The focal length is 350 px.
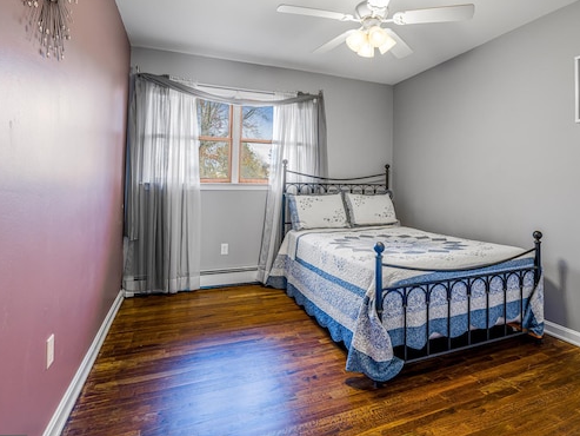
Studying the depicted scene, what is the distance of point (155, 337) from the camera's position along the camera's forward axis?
8.92 feet

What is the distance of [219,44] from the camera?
3.54 metres

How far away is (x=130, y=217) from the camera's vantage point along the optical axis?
361cm

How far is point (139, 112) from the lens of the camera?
11.9 ft

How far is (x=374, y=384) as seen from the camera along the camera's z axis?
1.97 m

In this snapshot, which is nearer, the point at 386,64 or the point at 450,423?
the point at 450,423

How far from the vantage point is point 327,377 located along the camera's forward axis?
2.10 meters

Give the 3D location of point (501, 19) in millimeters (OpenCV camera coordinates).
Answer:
(1740, -1630, 2690)

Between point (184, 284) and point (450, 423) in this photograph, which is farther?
point (184, 284)

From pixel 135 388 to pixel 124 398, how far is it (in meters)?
0.10

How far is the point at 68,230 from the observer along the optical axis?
5.92 ft

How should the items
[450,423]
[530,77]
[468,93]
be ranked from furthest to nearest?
[468,93]
[530,77]
[450,423]

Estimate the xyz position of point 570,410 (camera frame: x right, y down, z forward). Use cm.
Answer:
(142, 98, 167)

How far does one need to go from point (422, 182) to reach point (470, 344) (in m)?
2.21

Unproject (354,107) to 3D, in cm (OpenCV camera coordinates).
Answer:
(84, -142, 443)

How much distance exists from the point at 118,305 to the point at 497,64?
4083mm

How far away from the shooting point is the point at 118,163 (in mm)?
3210

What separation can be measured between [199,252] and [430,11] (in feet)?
9.94

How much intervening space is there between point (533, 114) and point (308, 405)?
2753mm

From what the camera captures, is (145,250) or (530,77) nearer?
(530,77)

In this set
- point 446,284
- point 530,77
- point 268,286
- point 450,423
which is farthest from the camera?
point 268,286

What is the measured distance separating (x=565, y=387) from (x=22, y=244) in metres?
2.69

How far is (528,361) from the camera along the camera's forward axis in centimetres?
219
